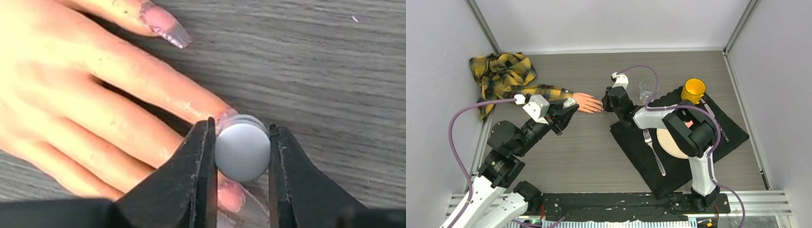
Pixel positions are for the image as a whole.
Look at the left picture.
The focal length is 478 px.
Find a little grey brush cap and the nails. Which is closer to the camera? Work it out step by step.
Little grey brush cap: pixel (243, 148), depth ≈ 12.9 cm
Nails: pixel (171, 29), depth ≈ 19.0 cm
Depths: 12.9 < 19.0
Closer: little grey brush cap
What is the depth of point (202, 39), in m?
0.203
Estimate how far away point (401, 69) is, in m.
0.175
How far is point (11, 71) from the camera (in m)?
0.189
